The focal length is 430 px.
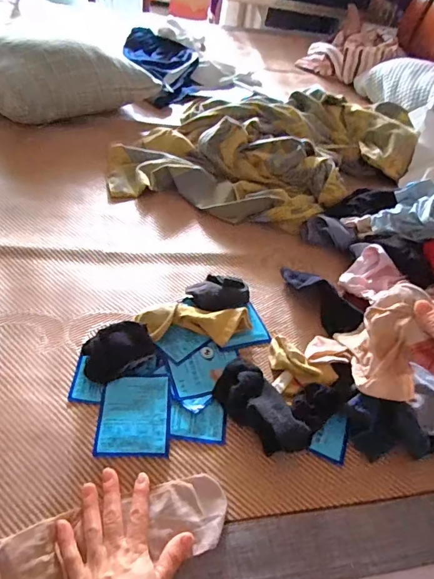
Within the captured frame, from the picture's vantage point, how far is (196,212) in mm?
845

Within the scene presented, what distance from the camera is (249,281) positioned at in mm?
748

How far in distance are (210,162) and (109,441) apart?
63.1cm

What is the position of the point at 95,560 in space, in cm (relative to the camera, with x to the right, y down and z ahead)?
(-12.1, 27.2, 42.8)

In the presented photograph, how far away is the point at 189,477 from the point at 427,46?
200.1cm

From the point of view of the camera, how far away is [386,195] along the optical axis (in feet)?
2.621

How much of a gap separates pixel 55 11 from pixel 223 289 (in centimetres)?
156.4

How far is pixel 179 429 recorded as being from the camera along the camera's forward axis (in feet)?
1.745

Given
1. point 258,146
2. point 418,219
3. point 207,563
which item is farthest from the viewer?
point 258,146

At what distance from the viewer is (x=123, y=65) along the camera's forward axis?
3.373 feet

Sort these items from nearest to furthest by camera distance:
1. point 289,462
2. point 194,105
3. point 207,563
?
point 207,563, point 289,462, point 194,105

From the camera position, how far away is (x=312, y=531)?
488 millimetres

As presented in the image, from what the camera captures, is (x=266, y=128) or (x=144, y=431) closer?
(x=144, y=431)

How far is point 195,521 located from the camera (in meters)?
0.469

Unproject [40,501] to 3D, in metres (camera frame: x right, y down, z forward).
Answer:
(-0.191, 0.230, 0.463)

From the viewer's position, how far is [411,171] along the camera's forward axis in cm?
104.7

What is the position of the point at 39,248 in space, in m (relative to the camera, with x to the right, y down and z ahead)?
(-0.297, -0.068, 0.711)

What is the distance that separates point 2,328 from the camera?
591 mm

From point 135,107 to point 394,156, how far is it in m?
0.668

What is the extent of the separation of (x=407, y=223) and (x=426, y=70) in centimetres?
84.3

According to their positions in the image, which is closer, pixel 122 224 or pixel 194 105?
pixel 122 224

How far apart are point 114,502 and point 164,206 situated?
55.1 centimetres

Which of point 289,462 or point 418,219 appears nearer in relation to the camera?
point 289,462
